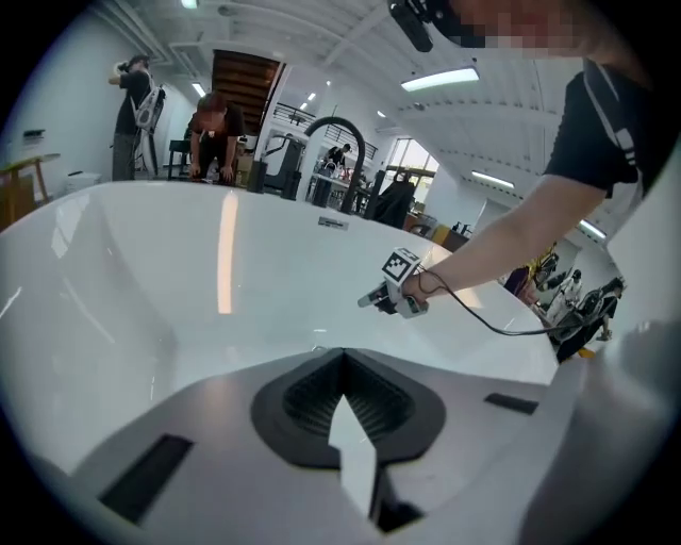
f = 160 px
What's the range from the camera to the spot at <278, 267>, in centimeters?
45.8
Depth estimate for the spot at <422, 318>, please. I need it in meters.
0.774
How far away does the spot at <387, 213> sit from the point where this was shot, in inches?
61.0
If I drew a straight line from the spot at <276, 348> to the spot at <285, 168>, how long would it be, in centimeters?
311.2
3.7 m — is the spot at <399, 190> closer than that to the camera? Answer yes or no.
yes
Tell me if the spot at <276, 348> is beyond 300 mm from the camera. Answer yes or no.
yes
